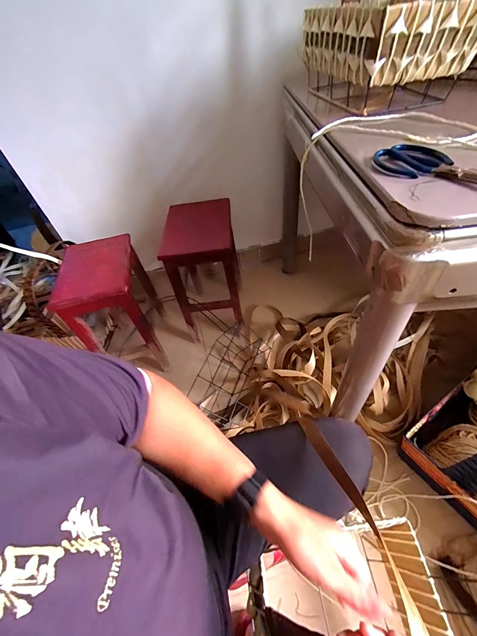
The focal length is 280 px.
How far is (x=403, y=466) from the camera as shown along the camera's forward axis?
80.8 centimetres

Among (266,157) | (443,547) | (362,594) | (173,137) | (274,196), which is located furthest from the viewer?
(274,196)

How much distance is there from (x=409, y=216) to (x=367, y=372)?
34.9 cm

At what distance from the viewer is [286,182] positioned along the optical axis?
1.31m

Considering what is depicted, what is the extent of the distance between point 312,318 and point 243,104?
87.8 cm

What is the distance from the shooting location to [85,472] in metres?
0.20

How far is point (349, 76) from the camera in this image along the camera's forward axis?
554 mm

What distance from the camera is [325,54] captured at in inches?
24.21

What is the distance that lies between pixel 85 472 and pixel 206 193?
4.216 ft

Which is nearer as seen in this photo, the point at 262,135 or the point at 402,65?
the point at 402,65

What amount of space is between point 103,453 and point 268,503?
0.602ft

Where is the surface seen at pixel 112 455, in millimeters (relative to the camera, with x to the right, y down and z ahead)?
(-105, 114, 230)

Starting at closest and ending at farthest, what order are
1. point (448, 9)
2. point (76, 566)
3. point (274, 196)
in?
1. point (76, 566)
2. point (448, 9)
3. point (274, 196)

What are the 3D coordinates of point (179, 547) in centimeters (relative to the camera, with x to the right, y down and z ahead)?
(-5.1, 19.6, 23.6)

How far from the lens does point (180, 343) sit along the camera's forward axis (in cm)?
121.9

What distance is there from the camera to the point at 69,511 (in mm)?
190

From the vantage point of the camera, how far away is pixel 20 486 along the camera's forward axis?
0.17 metres

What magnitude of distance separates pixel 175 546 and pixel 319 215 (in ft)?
4.57

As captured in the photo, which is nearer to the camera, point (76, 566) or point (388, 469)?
point (76, 566)

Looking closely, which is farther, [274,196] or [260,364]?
[274,196]

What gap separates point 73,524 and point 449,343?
1270mm

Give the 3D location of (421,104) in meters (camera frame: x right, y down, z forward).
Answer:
(0.373, -0.436, 0.565)

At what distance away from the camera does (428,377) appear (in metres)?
1.09
